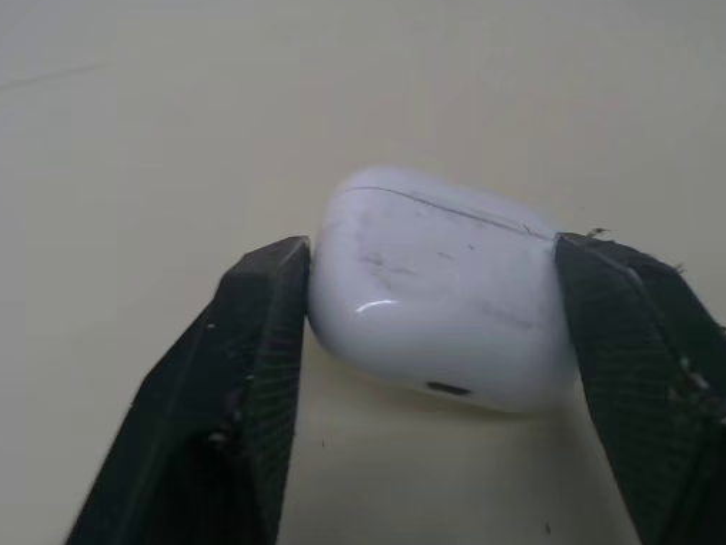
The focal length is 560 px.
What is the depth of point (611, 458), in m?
0.076
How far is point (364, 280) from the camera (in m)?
0.088
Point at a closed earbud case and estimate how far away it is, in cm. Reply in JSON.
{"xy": [440, 286], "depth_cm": 9.1}
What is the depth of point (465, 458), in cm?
8.9
